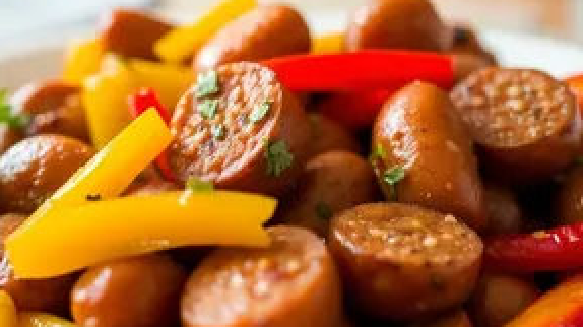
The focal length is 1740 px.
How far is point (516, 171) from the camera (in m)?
0.401
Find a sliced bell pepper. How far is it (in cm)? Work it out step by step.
Location: (137, 230)
Edges: (7, 250), (275, 208)
Size in pixels = √((275 - 7)² + (250 - 208)²) = 271 px
True size ≈ 5.6 cm
Depth = focal length · true size / size in pixels = 1740 · 5.6 / 271 = 36.0 cm
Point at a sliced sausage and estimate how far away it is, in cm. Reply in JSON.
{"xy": [261, 305], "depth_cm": 33.6}
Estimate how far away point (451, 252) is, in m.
0.352
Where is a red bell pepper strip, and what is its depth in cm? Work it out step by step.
Location: (362, 70)
Edges: (265, 66), (451, 68)
Size in pixels = √((451 - 265)² + (68 - 66)²) = 186 px
True size ≈ 4.5 cm
Depth = focal length · true size / size in pixels = 1740 · 4.5 / 186 = 42.1 cm
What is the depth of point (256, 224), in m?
0.353
